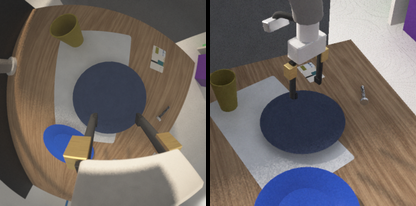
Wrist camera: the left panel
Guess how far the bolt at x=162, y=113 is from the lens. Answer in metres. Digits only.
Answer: 0.277
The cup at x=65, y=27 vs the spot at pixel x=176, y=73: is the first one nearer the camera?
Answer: yep
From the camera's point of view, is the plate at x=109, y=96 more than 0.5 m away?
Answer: nope
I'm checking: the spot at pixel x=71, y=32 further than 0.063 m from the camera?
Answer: yep
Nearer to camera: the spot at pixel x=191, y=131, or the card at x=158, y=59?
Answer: card at x=158, y=59
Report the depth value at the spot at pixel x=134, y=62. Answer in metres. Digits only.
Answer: 0.251
